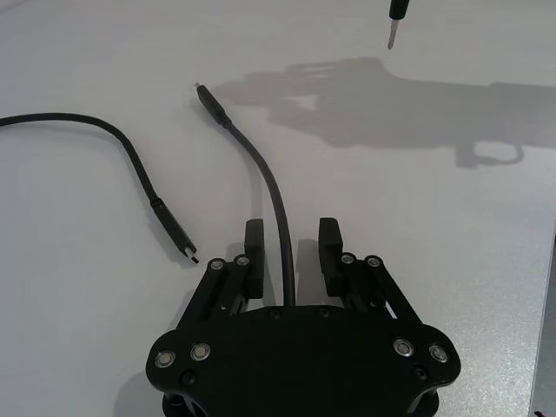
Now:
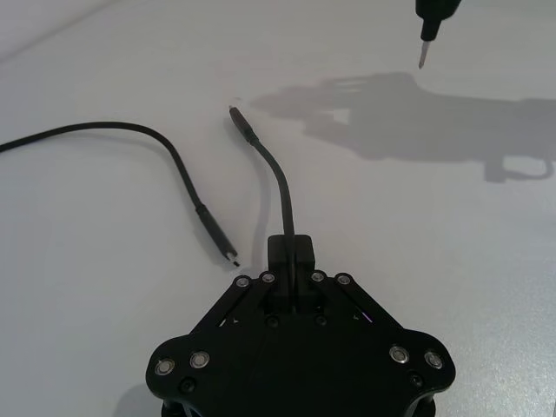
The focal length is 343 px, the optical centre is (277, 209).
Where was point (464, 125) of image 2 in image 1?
[434, 110]
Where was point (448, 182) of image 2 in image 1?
[419, 169]
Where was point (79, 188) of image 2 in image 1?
[20, 184]
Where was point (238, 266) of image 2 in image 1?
[197, 262]
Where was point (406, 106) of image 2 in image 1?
[375, 92]
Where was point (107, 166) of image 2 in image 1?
[53, 159]
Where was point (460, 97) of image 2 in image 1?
[430, 82]
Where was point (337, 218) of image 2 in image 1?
[305, 209]
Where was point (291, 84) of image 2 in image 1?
[256, 70]
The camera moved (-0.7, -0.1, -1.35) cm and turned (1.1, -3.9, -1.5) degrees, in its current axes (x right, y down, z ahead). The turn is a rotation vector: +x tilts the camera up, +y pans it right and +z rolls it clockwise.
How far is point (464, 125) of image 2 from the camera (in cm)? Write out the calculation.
In image 1: (434, 110)
Lens distortion: small
Corrected for the turn = (434, 110) rotated by (-1.1, 3.9, 1.5) degrees = (465, 118)
Shift in y = 118 − 125 = -7 px, too small to triangulate
Depth by eye ≈ 25.3 cm
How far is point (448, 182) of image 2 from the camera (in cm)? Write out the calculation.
In image 1: (419, 169)
Lens distortion: small
Corrected for the turn = (419, 169) rotated by (-1.1, 3.9, 1.5) degrees = (448, 179)
Shift in y = 179 − 182 = -3 px, too small to triangulate
Depth by eye ≈ 22.0 cm
